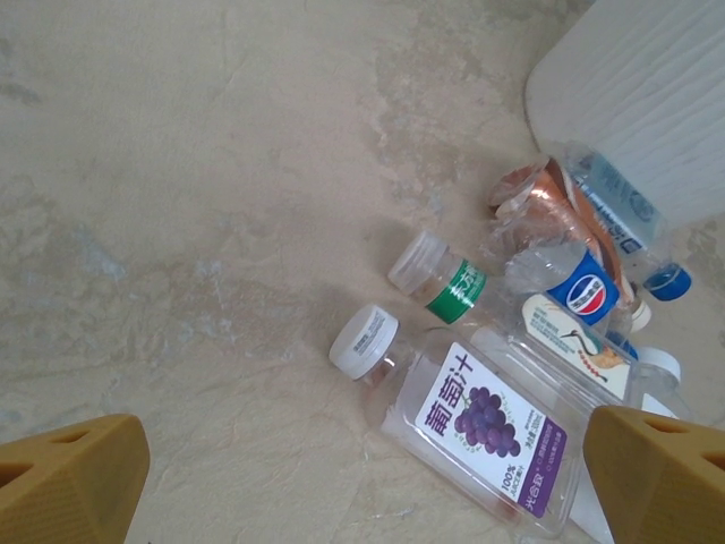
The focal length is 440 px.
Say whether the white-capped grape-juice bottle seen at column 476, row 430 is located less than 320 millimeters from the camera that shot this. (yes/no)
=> Yes.
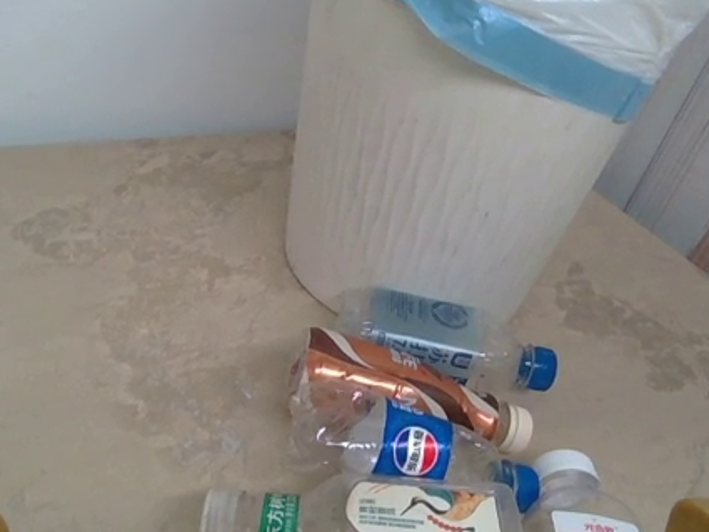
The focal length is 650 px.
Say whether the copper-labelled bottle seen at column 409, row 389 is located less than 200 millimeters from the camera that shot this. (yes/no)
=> No.
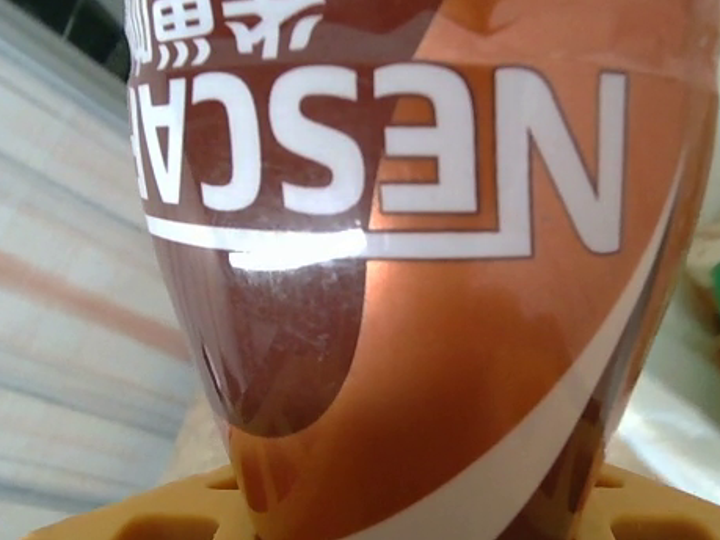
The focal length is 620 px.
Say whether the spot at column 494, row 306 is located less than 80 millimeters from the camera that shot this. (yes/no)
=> Yes.
